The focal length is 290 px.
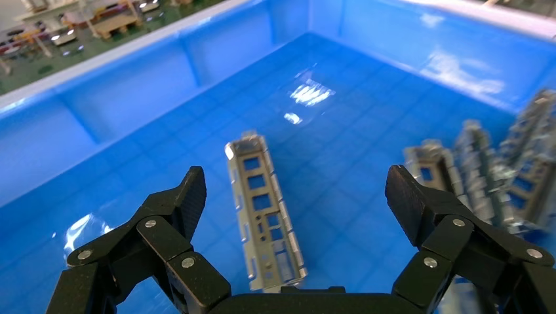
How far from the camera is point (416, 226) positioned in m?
0.126

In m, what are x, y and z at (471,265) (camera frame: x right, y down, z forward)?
(0.069, 0.038, 0.101)

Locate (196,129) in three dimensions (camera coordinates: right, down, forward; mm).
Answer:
(-87, -33, 302)

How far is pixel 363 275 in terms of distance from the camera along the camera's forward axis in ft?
0.653

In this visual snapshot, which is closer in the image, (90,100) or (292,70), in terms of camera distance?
(90,100)

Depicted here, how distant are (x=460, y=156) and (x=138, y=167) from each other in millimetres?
288

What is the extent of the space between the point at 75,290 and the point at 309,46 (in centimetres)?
37.8

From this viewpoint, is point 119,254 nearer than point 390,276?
Yes

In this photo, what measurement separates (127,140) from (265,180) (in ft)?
0.528

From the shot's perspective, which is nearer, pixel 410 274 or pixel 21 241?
pixel 410 274

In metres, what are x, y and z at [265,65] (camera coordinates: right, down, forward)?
(-0.017, -0.123, 0.367)

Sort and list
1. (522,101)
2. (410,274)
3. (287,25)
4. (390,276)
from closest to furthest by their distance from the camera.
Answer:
(410,274) < (390,276) < (522,101) < (287,25)

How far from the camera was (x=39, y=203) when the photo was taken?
254mm

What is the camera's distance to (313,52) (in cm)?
37.9

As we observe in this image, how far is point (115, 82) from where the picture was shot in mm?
270

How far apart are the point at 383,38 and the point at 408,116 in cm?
11.2

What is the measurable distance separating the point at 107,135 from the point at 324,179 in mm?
222

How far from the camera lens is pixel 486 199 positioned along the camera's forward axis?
0.644ft

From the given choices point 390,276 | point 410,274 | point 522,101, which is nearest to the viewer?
point 410,274

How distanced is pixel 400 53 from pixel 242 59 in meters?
0.191

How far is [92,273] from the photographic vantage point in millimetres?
83

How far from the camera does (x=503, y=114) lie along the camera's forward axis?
28.7cm

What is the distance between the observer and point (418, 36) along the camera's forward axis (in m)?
0.313
